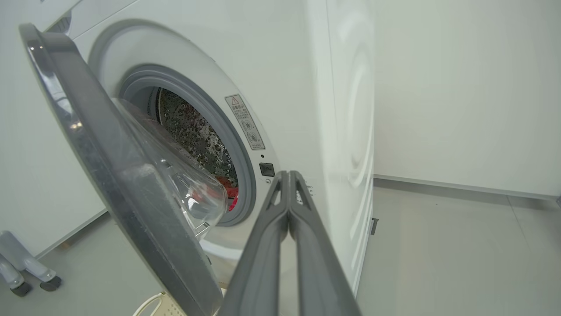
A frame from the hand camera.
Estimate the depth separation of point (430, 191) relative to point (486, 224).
7.5 in
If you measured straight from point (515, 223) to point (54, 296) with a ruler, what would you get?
62.2 in
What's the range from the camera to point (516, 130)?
22.6 in
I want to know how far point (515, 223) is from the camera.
25.8 in
